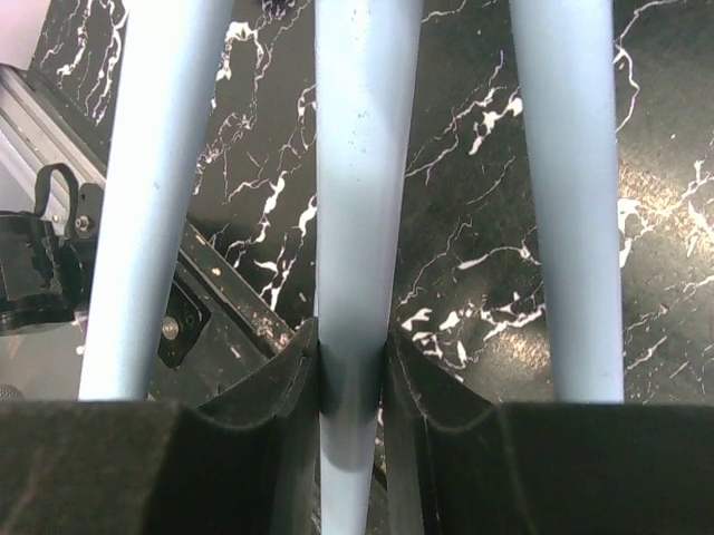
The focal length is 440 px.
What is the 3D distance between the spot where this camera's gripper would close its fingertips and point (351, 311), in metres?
0.043

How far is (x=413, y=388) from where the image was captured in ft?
0.286

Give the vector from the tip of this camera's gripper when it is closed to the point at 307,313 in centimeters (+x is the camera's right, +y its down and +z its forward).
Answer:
(-3.5, 1.1, 17.0)

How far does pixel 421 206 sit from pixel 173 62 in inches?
8.27

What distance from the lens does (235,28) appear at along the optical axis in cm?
33.2

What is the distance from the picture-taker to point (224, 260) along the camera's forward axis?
0.351 meters

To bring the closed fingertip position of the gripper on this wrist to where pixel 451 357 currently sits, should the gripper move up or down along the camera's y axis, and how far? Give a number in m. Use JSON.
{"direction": "down", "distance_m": 0.033}

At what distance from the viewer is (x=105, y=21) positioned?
0.399 m

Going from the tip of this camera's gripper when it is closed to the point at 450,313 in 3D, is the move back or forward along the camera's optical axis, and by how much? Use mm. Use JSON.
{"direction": "forward", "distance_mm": 122}

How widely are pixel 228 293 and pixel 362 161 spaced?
0.307 meters

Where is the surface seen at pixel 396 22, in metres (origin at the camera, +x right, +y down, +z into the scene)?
(0.007, -0.045, 0.079)

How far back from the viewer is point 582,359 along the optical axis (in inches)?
3.73

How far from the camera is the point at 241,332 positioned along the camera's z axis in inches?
14.06

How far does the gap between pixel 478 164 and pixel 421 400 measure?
0.674ft

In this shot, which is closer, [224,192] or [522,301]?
[522,301]

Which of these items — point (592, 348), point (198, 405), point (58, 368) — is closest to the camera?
point (592, 348)

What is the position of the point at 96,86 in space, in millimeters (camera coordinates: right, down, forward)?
(-249, -177, 412)

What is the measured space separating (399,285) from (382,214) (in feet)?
0.628

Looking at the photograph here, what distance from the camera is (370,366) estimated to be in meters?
0.117

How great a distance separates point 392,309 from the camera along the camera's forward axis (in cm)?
28.9

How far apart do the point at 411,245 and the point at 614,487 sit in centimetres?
25.2

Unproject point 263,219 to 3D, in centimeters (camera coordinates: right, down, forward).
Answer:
(-7.1, -4.0, 33.2)

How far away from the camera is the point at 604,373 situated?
9.5 centimetres

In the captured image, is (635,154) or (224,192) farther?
(224,192)

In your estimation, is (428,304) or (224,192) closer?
(428,304)

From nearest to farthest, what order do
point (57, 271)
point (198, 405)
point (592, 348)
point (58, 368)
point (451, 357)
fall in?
1. point (592, 348)
2. point (451, 357)
3. point (57, 271)
4. point (198, 405)
5. point (58, 368)

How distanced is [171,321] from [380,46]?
352mm
